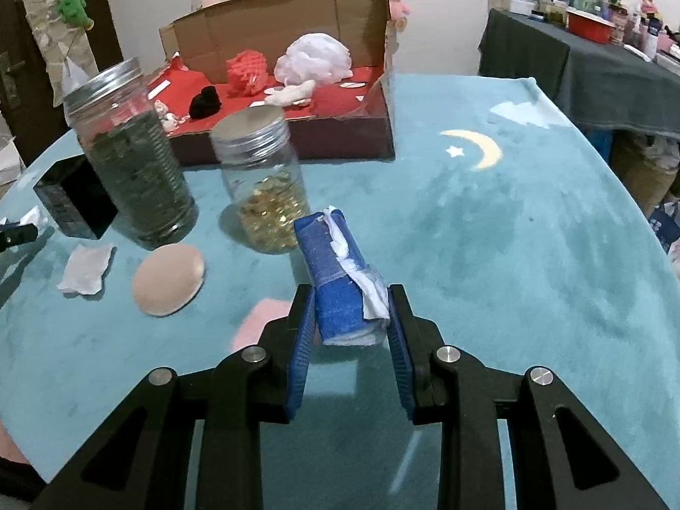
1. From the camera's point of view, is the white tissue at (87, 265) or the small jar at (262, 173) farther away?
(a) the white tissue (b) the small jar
a
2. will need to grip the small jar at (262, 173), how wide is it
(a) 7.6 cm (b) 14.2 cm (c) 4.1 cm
c
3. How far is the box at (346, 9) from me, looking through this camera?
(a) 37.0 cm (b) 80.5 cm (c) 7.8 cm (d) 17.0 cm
a
